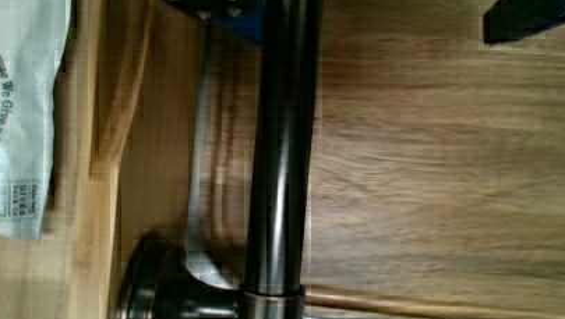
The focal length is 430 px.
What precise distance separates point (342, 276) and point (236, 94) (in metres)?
0.11

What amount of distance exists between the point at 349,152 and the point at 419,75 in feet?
0.18

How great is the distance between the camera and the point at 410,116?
22.4 centimetres

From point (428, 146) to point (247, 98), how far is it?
0.10 metres

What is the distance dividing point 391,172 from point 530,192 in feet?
0.24

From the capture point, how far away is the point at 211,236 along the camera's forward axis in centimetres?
22.8

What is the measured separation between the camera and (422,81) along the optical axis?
224 mm

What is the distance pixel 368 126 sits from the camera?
0.23m

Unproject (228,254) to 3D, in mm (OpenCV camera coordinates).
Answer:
(-29, 50, 229)

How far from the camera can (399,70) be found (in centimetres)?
22.4

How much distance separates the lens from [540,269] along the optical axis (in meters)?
0.22

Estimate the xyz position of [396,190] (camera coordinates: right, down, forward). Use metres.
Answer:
(0.060, 0.016, 0.225)

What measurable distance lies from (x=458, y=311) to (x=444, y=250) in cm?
3.3

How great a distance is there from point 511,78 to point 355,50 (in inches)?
3.23

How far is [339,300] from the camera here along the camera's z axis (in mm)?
227

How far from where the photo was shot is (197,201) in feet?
0.75

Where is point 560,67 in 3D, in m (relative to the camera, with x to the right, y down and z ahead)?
(0.144, -0.048, 0.221)

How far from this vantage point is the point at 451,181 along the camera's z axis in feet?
0.73
